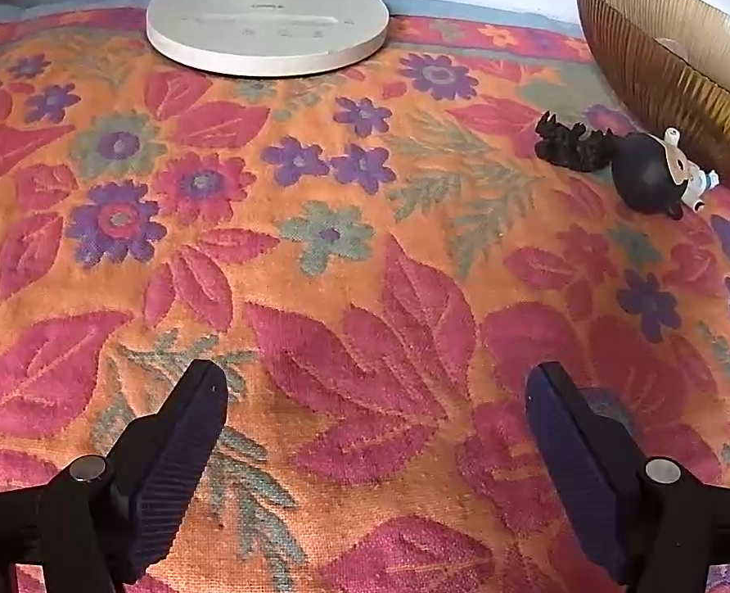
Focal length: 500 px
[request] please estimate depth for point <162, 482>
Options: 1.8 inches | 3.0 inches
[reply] 3.0 inches
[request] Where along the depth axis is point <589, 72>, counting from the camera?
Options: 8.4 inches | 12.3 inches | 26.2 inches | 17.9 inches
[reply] 12.3 inches
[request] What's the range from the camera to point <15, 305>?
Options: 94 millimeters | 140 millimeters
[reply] 140 millimeters
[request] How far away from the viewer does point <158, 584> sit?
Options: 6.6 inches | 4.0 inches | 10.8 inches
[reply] 4.0 inches
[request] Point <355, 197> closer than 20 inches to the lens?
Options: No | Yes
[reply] Yes
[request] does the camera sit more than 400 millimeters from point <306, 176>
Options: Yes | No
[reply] No
